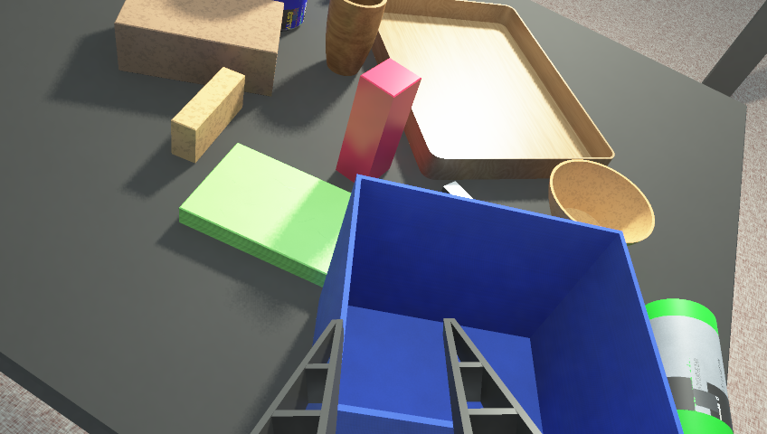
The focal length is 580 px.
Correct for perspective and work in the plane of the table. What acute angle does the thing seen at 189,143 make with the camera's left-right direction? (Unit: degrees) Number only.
73
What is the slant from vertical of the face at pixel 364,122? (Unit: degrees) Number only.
0
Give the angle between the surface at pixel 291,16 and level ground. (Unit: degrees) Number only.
90
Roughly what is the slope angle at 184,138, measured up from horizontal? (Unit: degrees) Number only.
90
